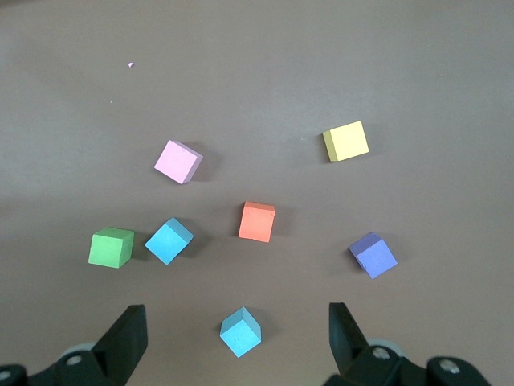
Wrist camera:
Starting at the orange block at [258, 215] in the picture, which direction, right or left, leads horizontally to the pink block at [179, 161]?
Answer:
left
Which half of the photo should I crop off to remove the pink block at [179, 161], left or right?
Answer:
left
